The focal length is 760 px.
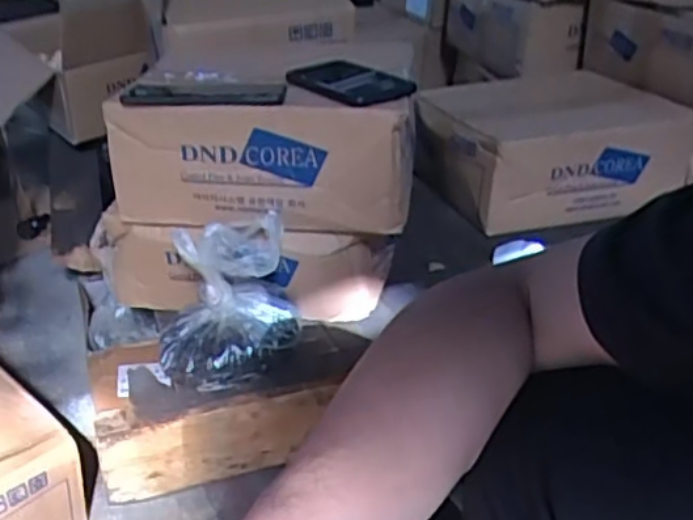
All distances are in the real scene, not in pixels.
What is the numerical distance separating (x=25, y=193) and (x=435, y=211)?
3.280ft

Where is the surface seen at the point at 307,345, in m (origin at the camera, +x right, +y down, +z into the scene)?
(-0.043, 0.094, 0.836)

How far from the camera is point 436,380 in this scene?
13.32 inches

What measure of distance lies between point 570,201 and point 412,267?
0.946 ft

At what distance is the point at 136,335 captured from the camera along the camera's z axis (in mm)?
1034

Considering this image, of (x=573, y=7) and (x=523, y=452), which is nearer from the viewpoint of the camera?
(x=523, y=452)

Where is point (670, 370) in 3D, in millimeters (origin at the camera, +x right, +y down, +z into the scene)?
(129, 44, 318)

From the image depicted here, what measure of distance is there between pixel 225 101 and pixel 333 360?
0.298 m

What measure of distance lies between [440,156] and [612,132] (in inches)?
9.74

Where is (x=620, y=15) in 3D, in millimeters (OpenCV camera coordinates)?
(480, -432, 1392)

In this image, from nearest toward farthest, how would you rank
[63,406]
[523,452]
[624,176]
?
[523,452], [63,406], [624,176]

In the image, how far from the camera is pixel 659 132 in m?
1.170

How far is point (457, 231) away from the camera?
1084mm

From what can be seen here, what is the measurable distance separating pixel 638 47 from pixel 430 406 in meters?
1.171

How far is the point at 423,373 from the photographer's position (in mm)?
336

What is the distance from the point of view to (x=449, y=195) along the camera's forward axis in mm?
1108

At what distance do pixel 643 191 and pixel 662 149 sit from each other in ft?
0.218

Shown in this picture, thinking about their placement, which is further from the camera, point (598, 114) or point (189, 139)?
point (598, 114)

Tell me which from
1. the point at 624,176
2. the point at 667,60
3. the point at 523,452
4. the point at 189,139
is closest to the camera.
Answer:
the point at 523,452

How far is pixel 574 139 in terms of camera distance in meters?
1.103

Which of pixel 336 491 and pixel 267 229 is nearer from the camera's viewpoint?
pixel 336 491

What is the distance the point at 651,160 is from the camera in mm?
1165

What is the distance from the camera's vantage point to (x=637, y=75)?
1319mm
